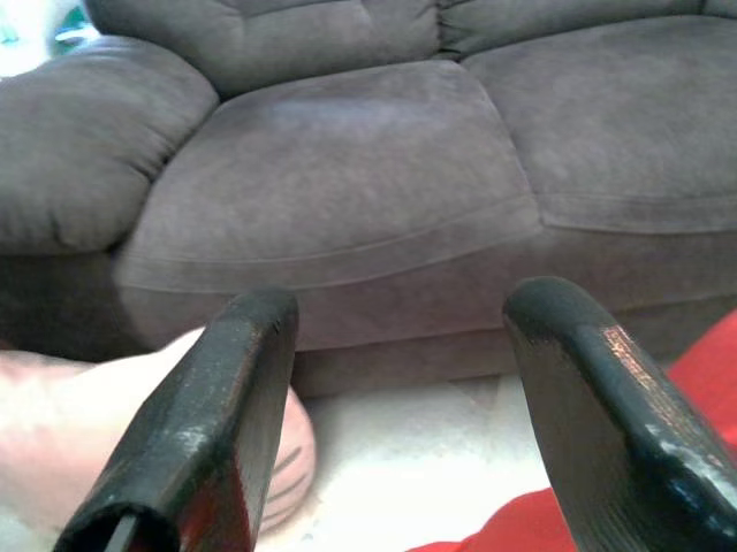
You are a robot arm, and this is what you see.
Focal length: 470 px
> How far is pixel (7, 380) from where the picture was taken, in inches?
Around 22.7 in.
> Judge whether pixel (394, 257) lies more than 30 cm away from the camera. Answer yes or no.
Yes.
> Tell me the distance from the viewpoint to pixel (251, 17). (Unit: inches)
Around 35.0 in.
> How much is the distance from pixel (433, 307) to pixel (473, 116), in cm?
Around 26.7 cm.
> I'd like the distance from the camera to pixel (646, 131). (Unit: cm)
Around 56.2 cm.
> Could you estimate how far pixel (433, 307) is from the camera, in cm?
Around 60.1 cm.
